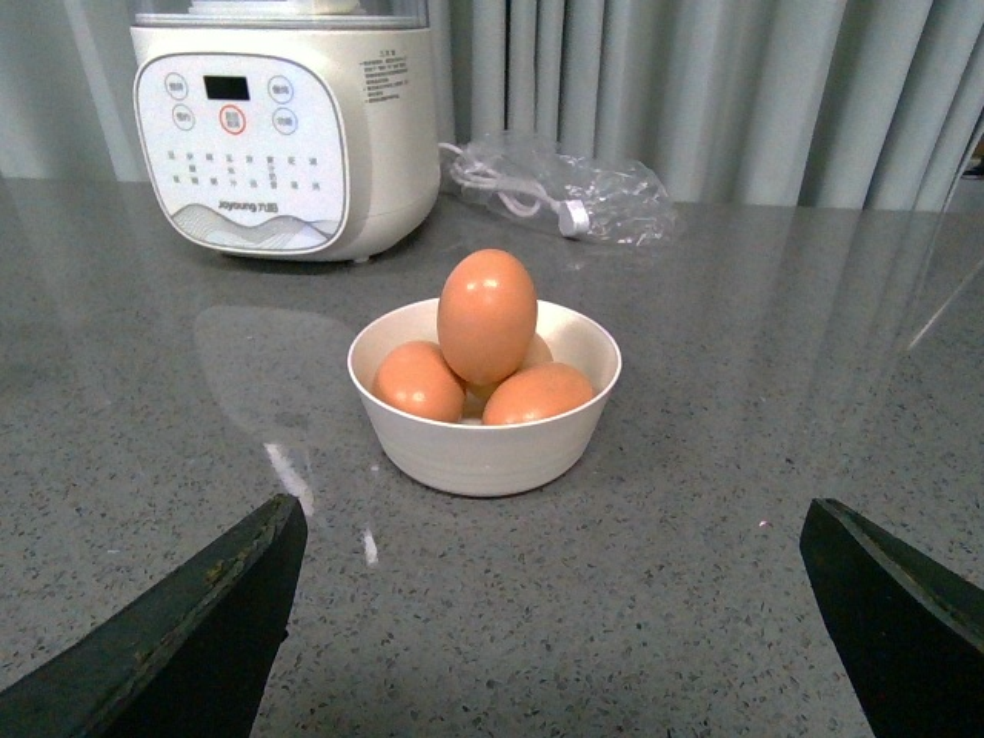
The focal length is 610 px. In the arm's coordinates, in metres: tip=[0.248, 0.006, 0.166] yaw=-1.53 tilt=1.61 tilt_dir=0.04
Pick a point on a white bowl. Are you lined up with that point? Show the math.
White bowl: pixel (483, 445)
Where the gripper would land if lowered straight down: below the image
Offset right in the image ≈ -0.013 m
Offset up in the image ≈ 0.114 m
Image right, in the arm's axes = (cos(yaw), sin(yaw)) = (cos(-1.53), sin(-1.53)) = (0.041, -0.999)
Image up, in the arm's axes = (-sin(yaw), cos(yaw)) = (0.999, 0.041)
Move = offset right * image right + offset up * image up = -0.013 * (0.041, -0.999) + 0.114 * (0.999, 0.041) = (0.113, 0.018) m
Goal = tip + move = (0.248, 0.006) + (0.113, 0.018) = (0.361, 0.024) m
Length of the move = sqrt(0.113^2 + 0.018^2) = 0.114 m
Lined up (within 0.02 m)? 0.114 >= 0.02, so no
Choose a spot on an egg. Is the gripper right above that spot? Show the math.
Egg: pixel (486, 315)
Where the gripper would land if lowered straight down: below the image
Offset right in the image ≈ -0.012 m
Offset up in the image ≈ 0.157 m
Image right, in the arm's axes = (cos(yaw), sin(yaw)) = (cos(-1.53), sin(-1.53)) = (0.041, -0.999)
Image up, in the arm's axes = (-sin(yaw), cos(yaw)) = (0.999, 0.041)
Move = offset right * image right + offset up * image up = -0.012 * (0.041, -0.999) + 0.157 * (0.999, 0.041) = (0.156, 0.018) m
Goal = tip + move = (0.248, 0.006) + (0.156, 0.018) = (0.404, 0.024) m
Length of the move = sqrt(0.156^2 + 0.018^2) = 0.157 m
Lined up (within 0.02 m)? 0.157 >= 0.02, so no
